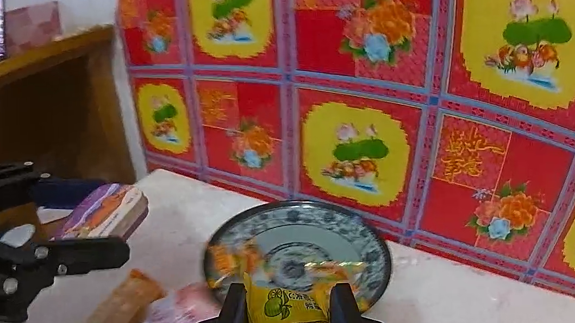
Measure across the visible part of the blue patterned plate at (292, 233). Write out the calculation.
Real size ≈ 17.4 cm
Opposite edges: (213, 234), (390, 260)
Size in pixels = sqrt((390 - 213)^2 + (260 - 234)^2) = 179 px
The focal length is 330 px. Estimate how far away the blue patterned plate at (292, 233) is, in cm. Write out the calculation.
Distance from the camera = focal length * real size / size in pixels = 330 * 17.4 / 179 = 32.1 cm
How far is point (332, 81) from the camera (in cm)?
30.2
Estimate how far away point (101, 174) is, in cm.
57.2
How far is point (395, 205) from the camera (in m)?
0.34
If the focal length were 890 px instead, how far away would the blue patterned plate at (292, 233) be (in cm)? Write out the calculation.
Distance from the camera = focal length * real size / size in pixels = 890 * 17.4 / 179 = 86.5 cm
